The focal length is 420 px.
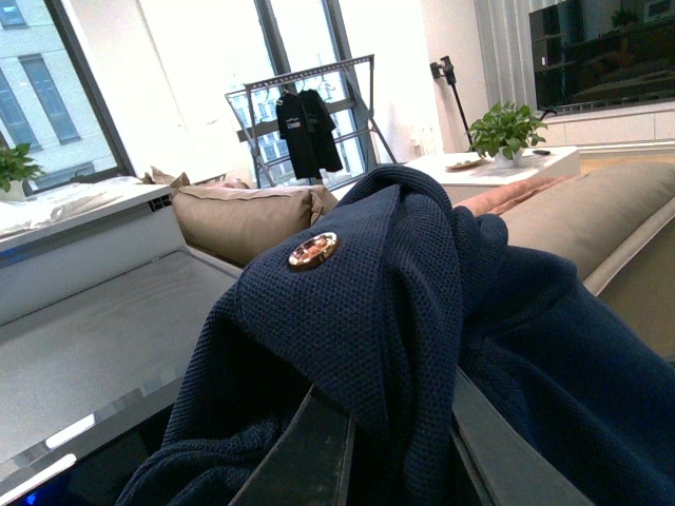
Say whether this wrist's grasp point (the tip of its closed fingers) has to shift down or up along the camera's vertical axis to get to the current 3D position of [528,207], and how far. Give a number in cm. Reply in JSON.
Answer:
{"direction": "up", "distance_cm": 11.8}

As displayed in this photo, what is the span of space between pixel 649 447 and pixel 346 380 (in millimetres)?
94

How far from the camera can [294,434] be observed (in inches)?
2.37

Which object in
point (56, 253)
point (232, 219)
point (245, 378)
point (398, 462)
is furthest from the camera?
point (232, 219)

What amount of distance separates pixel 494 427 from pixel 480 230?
5.7cm

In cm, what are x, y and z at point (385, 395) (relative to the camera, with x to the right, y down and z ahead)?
(0.8, 2.1, 6.5)

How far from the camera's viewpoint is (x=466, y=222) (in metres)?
0.104

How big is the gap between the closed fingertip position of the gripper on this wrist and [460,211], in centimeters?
3.7

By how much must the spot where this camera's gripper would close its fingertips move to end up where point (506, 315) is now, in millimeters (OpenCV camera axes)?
(34, -4, 8)

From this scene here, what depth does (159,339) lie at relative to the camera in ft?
1.394

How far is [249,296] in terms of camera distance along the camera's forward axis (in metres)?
0.078

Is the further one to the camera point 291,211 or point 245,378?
point 291,211

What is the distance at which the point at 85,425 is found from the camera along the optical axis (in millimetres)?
306

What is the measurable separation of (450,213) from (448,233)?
0.014 metres

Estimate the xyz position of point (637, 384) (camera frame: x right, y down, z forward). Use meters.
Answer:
(0.079, 0.033, 0.110)

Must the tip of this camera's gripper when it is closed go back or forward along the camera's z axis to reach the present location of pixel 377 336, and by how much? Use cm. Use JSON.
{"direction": "back", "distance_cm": 3.5}

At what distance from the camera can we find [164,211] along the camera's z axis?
29.56 inches

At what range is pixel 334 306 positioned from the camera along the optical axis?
0.070 m

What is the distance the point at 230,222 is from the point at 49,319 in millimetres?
381

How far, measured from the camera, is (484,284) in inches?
4.03

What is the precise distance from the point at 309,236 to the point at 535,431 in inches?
2.79

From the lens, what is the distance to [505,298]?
0.111 m

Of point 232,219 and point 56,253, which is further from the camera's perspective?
point 232,219

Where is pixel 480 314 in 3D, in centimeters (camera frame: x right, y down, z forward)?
(3.7, 1.4, 10.8)

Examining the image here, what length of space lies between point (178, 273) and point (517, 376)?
1.958ft

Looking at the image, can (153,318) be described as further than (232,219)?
No

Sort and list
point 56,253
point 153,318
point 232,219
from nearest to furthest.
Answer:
point 153,318 → point 56,253 → point 232,219
